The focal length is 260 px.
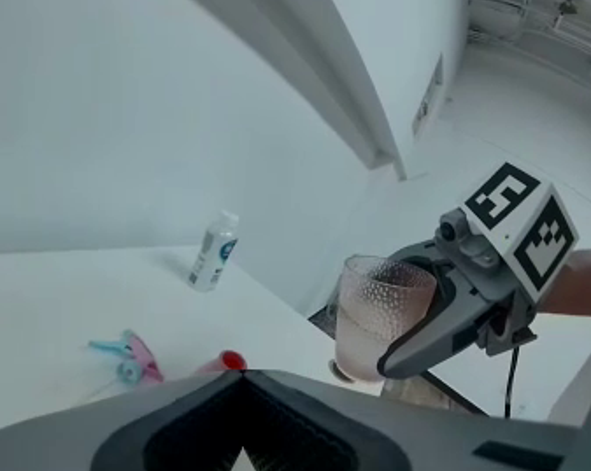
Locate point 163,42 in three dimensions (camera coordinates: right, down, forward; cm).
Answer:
(-23.6, -37.9, 40.6)

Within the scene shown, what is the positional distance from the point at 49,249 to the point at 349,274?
556 mm

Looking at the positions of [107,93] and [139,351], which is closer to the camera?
[139,351]

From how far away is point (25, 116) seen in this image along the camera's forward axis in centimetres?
26.6

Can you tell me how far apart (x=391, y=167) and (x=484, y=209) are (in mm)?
1873

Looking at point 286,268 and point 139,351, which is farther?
point 286,268

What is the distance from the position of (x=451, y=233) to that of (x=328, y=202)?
1284 mm

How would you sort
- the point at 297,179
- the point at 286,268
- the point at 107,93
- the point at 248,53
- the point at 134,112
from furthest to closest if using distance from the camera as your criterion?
the point at 286,268
the point at 297,179
the point at 248,53
the point at 134,112
the point at 107,93

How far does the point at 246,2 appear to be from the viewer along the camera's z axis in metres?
0.499

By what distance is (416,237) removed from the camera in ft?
7.651

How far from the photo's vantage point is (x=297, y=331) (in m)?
0.579

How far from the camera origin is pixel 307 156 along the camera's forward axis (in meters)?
1.062

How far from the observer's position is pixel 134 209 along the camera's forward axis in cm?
53.1

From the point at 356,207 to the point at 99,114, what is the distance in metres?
1.802

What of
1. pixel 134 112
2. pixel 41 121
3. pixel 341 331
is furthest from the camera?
pixel 134 112

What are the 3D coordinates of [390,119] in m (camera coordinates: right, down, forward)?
(0.449, -0.532, 1.182)

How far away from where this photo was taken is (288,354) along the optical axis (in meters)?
0.490

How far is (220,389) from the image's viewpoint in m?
0.084

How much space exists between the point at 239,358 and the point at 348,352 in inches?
3.67

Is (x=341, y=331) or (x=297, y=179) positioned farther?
(x=297, y=179)

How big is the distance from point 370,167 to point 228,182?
1325 mm

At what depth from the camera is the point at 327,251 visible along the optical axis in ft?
6.373

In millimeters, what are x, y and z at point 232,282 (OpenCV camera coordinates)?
(-156, 119, 641)
